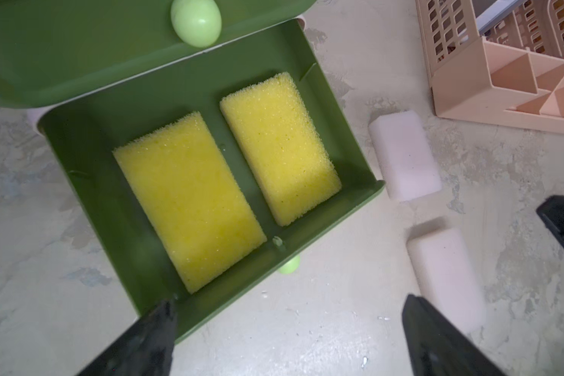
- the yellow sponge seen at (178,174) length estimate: 11.3 cm
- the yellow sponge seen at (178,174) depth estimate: 19.4 cm
